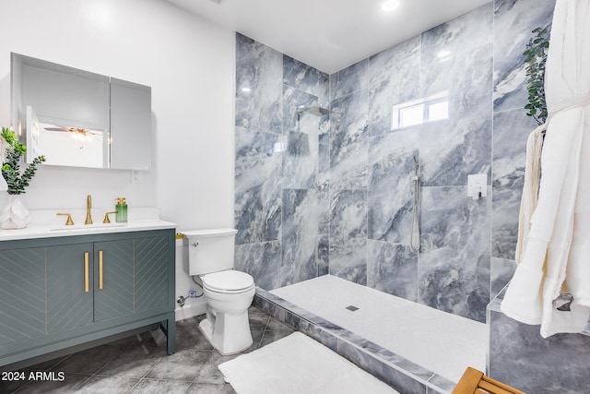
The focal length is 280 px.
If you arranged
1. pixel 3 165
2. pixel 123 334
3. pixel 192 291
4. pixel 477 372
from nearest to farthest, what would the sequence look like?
pixel 477 372 → pixel 3 165 → pixel 123 334 → pixel 192 291

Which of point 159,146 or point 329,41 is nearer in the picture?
point 159,146

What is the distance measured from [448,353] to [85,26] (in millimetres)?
3208

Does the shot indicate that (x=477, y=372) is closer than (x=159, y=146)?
Yes

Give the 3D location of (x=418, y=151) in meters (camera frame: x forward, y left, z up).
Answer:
(2.55, -1.14, 0.42)

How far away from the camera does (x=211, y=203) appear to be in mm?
2443

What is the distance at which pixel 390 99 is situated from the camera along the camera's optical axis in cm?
276

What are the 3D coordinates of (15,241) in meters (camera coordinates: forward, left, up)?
(1.33, 1.36, -0.21)

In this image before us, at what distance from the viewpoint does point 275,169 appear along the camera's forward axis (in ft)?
9.44

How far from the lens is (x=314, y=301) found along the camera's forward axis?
8.68 ft

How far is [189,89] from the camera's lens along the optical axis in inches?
90.8

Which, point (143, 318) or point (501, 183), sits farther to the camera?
point (501, 183)

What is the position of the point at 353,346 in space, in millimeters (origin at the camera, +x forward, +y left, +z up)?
(1688, -359, -915)

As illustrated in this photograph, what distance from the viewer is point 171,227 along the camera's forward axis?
1.78 m

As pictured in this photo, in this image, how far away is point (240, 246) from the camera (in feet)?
8.57

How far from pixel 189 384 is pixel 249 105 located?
224cm

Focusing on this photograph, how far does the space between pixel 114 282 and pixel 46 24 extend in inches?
64.7

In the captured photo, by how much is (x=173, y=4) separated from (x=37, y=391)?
269cm

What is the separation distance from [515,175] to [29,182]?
10.6ft

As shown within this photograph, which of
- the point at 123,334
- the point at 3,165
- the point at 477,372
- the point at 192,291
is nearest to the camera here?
the point at 477,372

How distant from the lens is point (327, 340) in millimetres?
1862

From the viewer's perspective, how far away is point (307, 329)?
2014mm

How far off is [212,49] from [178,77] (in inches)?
17.4
